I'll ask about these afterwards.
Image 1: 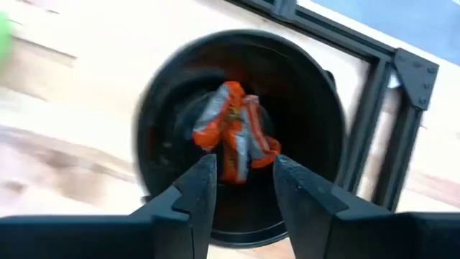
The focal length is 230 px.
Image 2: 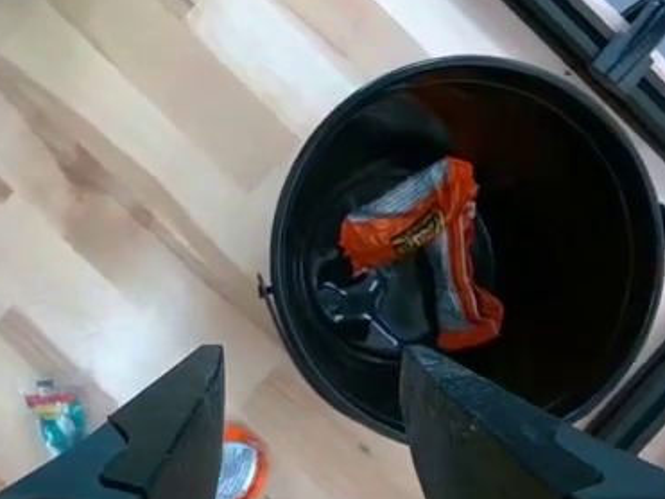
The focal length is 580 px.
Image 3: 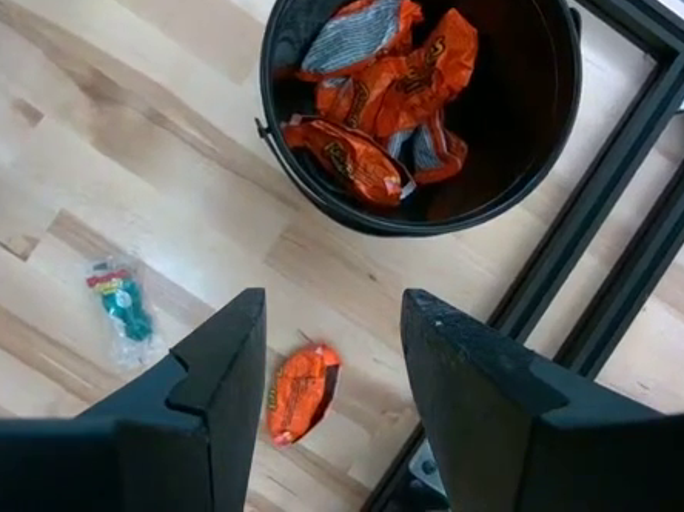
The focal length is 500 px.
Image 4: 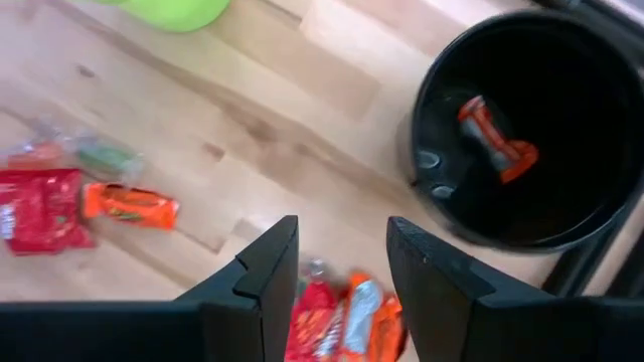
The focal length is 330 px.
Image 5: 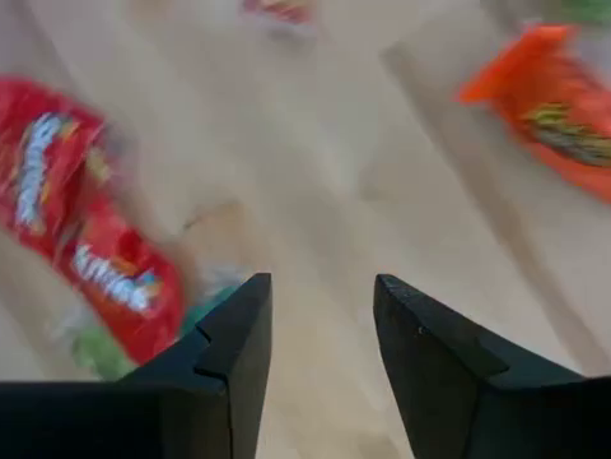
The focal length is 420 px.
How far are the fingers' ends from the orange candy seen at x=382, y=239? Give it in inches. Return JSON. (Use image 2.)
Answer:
{"value_in": 7.9}
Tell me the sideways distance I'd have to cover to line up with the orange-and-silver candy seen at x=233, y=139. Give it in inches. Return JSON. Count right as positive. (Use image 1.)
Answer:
{"right_in": -0.2}
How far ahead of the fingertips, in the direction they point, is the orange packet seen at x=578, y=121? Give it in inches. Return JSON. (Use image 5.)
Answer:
{"value_in": 2.0}
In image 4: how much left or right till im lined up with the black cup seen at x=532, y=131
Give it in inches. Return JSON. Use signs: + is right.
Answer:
{"right_in": 6.9}
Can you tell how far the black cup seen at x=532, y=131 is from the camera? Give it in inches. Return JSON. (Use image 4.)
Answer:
{"value_in": 11.2}
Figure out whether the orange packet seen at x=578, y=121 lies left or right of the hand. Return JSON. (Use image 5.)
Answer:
{"value": "right"}
